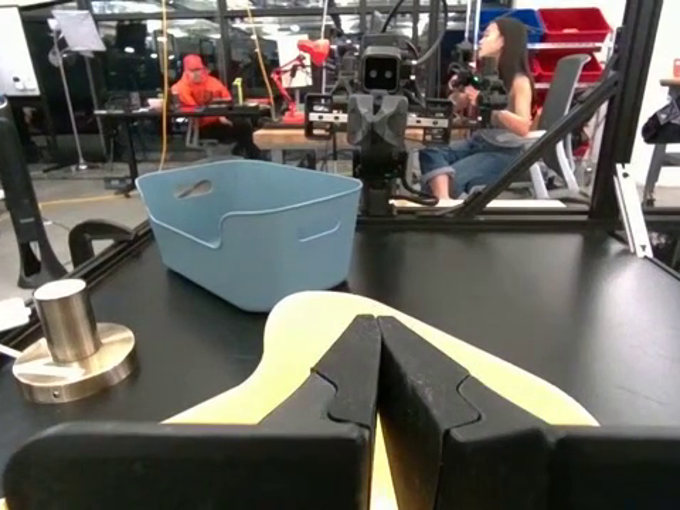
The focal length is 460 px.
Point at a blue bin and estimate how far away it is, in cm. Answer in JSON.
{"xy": [252, 218], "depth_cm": 45.5}
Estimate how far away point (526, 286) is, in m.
0.573
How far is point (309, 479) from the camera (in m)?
0.036
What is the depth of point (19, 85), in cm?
383.2
